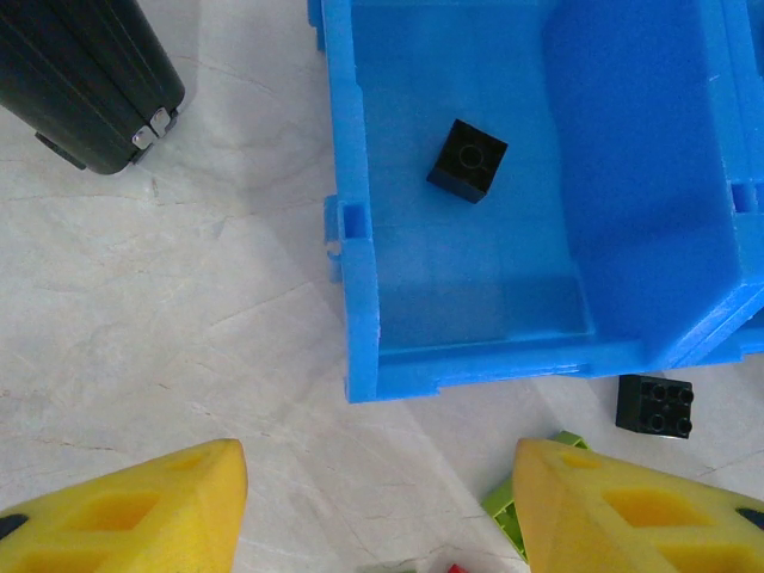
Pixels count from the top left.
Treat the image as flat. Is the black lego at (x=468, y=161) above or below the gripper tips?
In the image, the black lego at (x=468, y=161) is above the gripper tips.
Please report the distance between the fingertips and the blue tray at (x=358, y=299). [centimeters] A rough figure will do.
Something like 7 centimeters.
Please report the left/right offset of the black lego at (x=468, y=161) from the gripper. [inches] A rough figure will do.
2 inches to the right or so.
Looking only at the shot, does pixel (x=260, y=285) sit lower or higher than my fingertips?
In the shot, pixel (x=260, y=285) appears higher than the fingertips.
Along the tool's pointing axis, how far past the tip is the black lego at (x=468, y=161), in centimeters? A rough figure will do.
Around 19 centimeters forward.
